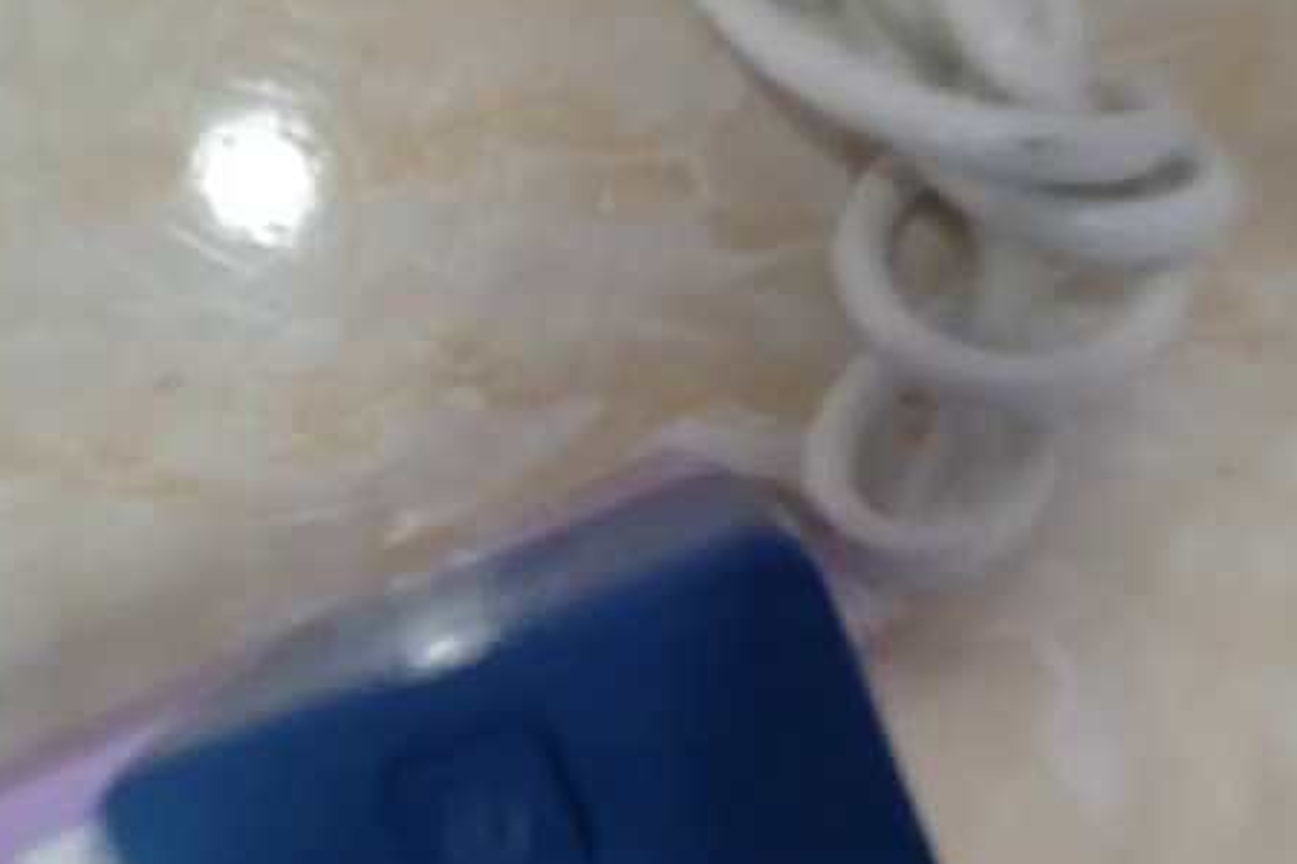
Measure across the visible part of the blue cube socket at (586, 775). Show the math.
Actual size ≈ 5.7 cm
Opposite edges: (128, 775), (896, 775)
Size in pixels = 896 − 128 = 768 px
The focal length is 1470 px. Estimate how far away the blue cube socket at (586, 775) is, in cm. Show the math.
Distance = focal length × actual size ÷ size in pixels = 1470 × 5.7 ÷ 768 = 10.9 cm
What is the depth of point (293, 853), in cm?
10.2
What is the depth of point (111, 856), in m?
0.101
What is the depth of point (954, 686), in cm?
20.0
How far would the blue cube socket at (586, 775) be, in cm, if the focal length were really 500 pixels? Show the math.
Distance = focal length × actual size ÷ size in pixels = 500 × 5.7 ÷ 768 = 3.7 cm
